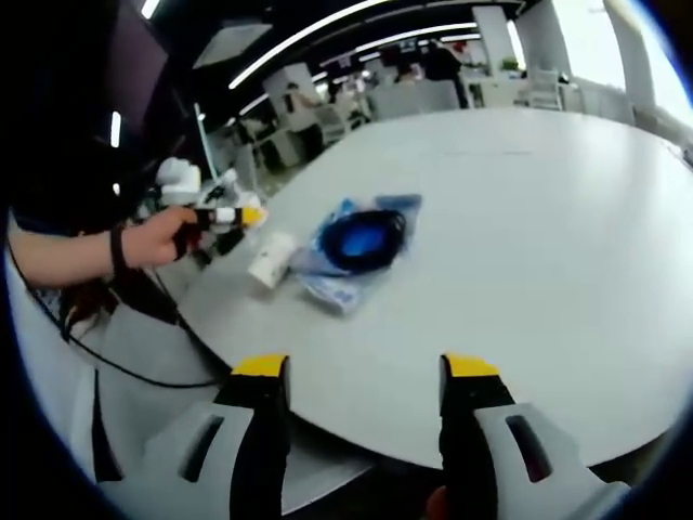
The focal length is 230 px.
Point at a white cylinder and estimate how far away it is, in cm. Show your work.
Pixel: (271, 260)
Opposite edges: (260, 250), (287, 267)
Size in pixels = √((287 - 260)² + (267 - 250)²) = 32 px
Physical size ≈ 4.7 cm
Depth = focal length · physical size / size in pixels = 230 · 4.7 / 32 = 33.8 cm
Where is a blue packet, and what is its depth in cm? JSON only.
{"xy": [357, 255], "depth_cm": 29.7}
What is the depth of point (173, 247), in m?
0.252
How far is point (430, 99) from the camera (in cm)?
94.5
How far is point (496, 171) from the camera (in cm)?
37.2
